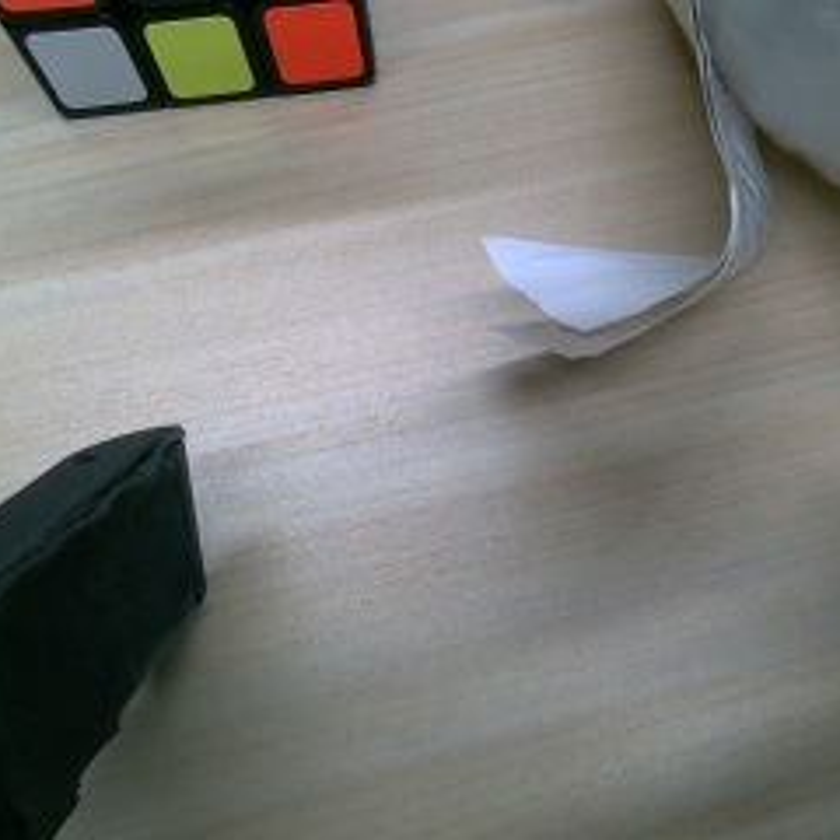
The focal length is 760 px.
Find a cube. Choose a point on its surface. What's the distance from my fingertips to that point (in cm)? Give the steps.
Where the fingertips would meet: at (565, 470), depth ≈ 11.4 cm
Cube: at (190, 47), depth ≈ 12.3 cm
Forward = object depth − fingertip depth = 12.3 − 11.4 = 0.9 cm
Right of the fingertips ≈ -6.0 cm
Down from the fingertips ≈ -6.8 cm
Total distance = √(forward² + right² + down²) = √(0.9² + (-6.0)² + (-6.8)²) = 9.1 cm
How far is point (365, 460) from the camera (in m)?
0.105
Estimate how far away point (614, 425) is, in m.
0.107
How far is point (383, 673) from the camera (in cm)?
9.3
